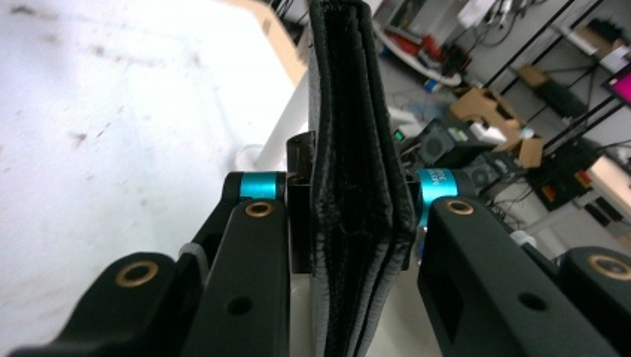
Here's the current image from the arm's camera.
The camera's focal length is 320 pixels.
The estimated depth of the spot at pixel (x=341, y=101) from the camera is 3.1 inches.
The estimated depth of the spot at pixel (x=543, y=179) from the camera is 90.2 inches.
The estimated depth of the folded black leather wallet at (x=356, y=186) from the camera is 2.9 inches.
